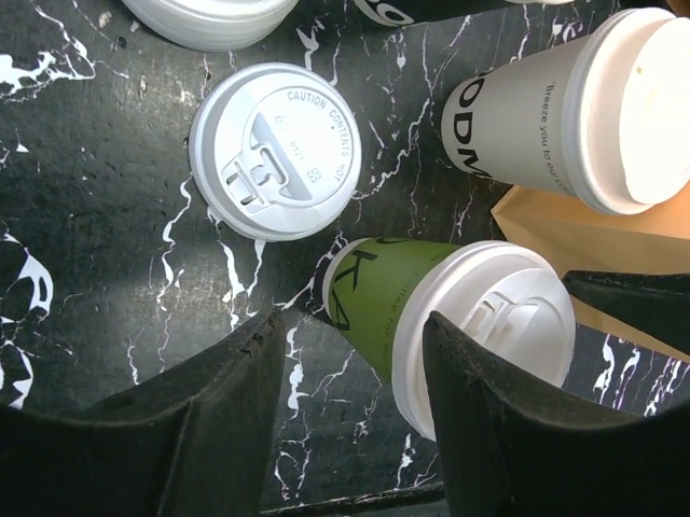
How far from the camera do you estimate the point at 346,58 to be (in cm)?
25.3

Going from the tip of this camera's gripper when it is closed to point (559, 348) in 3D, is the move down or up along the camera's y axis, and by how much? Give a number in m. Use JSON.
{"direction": "down", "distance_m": 0.020}

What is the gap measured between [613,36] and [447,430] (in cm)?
17.3

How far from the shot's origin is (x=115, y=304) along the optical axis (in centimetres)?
22.6

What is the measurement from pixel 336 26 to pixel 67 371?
0.22 metres

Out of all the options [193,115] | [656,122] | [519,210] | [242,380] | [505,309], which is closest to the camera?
[242,380]

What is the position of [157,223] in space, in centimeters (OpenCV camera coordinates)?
(-9.0, -1.7, 22.7)

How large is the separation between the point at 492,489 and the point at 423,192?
23.6 cm

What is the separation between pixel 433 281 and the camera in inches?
6.88

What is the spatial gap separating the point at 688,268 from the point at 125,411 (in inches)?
10.15

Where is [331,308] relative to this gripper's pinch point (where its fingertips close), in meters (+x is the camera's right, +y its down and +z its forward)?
(-0.010, 0.008, 0.108)

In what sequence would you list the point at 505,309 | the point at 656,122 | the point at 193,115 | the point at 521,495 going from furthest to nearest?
1. the point at 193,115
2. the point at 656,122
3. the point at 505,309
4. the point at 521,495

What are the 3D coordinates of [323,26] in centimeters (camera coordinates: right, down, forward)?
(-1.1, -12.1, 24.3)

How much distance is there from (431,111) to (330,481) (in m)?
0.25

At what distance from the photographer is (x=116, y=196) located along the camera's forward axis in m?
0.22

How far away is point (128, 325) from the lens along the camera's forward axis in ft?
0.76

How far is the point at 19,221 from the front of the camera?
0.662ft

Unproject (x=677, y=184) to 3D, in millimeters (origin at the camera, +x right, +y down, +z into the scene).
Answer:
(156, -35, 212)

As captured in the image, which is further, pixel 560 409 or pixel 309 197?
pixel 309 197

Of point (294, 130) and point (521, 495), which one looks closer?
point (521, 495)

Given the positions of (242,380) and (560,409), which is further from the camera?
(242,380)

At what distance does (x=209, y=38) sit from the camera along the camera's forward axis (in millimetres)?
206

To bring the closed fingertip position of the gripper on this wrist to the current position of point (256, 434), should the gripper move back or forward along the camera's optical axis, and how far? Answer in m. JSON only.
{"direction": "back", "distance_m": 0.040}

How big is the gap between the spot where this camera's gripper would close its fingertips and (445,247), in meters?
0.07

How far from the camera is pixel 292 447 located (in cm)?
28.7

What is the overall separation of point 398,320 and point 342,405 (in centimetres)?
13.7

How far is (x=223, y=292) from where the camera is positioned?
0.25 m
